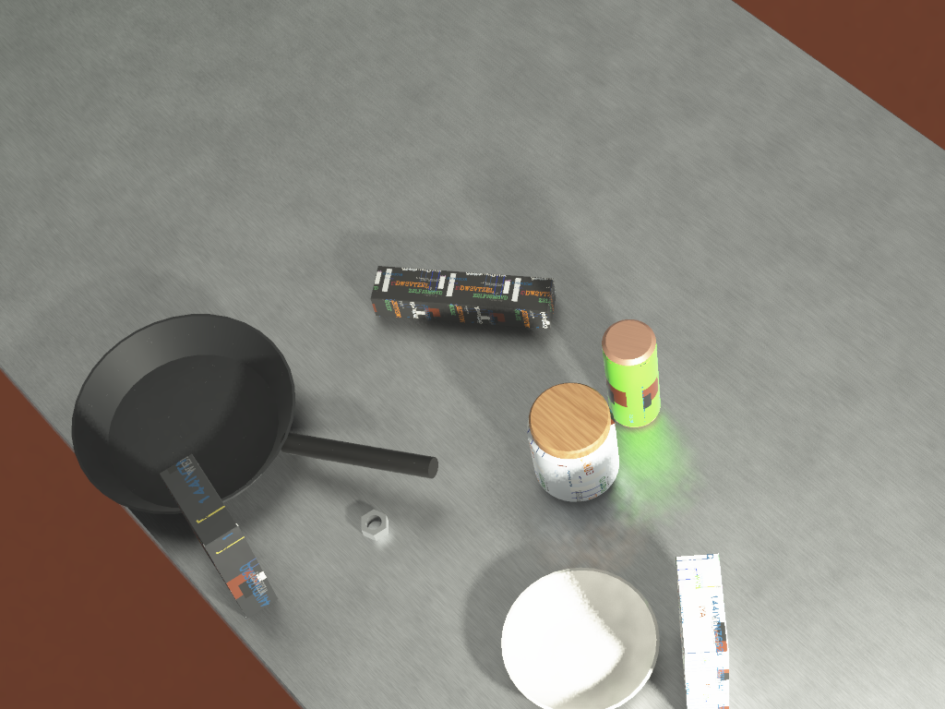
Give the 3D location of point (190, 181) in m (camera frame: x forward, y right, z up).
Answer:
(2.082, -0.329, 0.202)

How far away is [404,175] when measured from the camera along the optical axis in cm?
204.7

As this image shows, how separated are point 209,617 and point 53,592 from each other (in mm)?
248

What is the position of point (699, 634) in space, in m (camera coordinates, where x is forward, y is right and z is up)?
(1.539, 0.196, -0.242)

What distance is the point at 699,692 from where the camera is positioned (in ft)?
5.25

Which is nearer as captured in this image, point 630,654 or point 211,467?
point 630,654

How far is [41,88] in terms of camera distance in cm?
218.6

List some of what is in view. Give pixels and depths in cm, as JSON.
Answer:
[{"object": "box", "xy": [703, 631], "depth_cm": 154.0}]

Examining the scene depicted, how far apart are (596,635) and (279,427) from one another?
16.16 inches

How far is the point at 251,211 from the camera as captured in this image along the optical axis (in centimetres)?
204.8

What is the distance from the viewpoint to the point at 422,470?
69.57 inches

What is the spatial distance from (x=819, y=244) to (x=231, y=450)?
0.67 meters

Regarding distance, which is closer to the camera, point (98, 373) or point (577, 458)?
point (577, 458)

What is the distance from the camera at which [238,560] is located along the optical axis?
1.69 meters

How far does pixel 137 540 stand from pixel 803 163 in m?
1.24

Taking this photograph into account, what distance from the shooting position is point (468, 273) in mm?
1923

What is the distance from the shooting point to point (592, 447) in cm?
172.0

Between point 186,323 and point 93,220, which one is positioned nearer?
point 186,323
